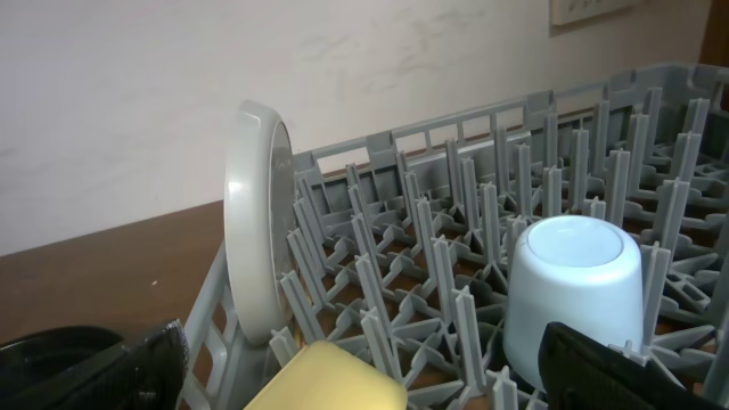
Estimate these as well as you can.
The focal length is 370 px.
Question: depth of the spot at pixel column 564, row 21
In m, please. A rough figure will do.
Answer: ~0.55 metres.

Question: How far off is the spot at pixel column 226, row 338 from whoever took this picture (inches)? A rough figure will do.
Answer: ~10 inches.

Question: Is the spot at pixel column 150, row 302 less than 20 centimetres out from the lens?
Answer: No.

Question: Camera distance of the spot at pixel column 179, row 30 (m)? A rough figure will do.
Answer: ~0.52 metres.

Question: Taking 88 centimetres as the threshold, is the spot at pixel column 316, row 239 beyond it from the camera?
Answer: No.

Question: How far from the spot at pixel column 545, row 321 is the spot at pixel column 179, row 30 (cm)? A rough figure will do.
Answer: ~57 centimetres.

